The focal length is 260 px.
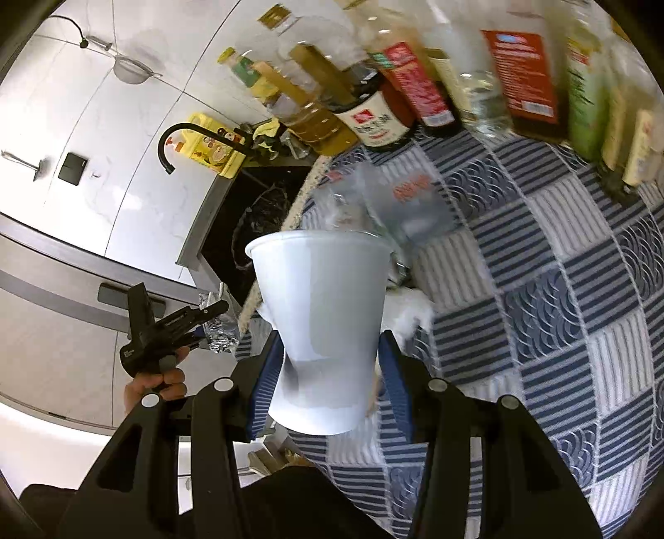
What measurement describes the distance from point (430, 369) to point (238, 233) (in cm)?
65.9

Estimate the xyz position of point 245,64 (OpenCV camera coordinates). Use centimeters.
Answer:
(-15.2, -38.2, 32.4)

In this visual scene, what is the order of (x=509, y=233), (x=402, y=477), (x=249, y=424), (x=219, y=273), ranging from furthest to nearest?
(x=219, y=273)
(x=509, y=233)
(x=402, y=477)
(x=249, y=424)

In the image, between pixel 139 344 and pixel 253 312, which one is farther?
pixel 253 312

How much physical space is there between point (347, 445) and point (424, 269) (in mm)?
194

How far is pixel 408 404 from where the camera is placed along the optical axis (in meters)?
0.07

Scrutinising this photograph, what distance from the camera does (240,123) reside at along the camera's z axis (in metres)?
0.68

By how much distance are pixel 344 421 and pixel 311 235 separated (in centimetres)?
8.6

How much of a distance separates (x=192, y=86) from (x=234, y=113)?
6.91 inches

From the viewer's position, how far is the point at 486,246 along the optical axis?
0.676 ft

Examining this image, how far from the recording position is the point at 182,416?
0.06 meters

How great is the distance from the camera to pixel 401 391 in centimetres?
7.5

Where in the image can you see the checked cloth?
(540, 290)

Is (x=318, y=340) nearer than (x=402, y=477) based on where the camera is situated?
Yes

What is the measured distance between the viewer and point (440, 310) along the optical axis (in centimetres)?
21.6

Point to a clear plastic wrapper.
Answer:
(390, 203)

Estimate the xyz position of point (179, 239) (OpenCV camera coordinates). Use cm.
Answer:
(-50.1, -12.2, 74.5)

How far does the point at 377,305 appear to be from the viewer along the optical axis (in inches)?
4.18

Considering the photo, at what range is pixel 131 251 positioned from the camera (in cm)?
64.5

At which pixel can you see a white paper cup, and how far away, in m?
(324, 290), 0.094 m

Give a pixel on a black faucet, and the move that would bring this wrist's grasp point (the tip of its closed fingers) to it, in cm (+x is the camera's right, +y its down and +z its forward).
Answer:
(162, 146), offset (-40.7, -34.9, 33.6)
